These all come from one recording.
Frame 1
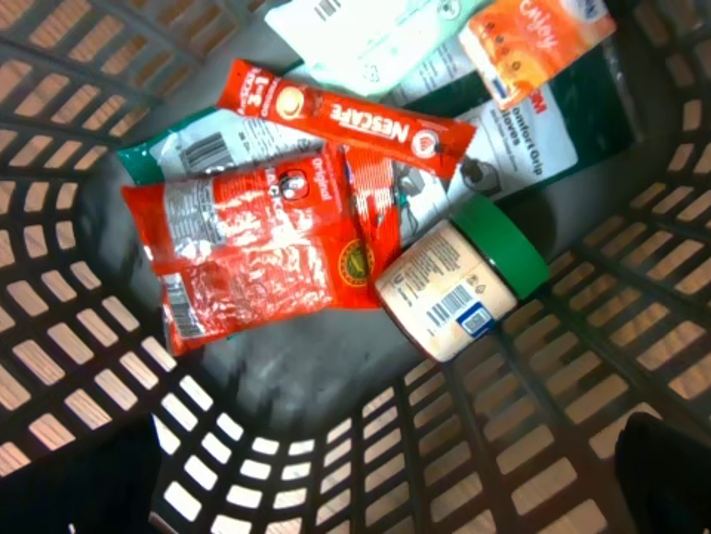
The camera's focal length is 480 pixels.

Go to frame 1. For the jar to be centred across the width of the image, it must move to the left.
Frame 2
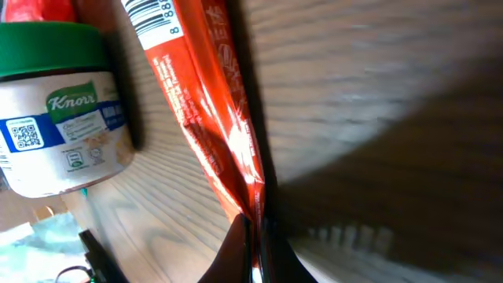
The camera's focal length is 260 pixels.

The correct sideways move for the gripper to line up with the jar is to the left.
